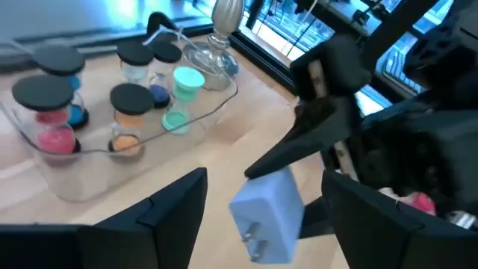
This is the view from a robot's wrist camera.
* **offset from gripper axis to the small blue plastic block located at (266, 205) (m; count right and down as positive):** [0.005, 0.032]
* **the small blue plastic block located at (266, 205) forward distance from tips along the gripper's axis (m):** 0.024
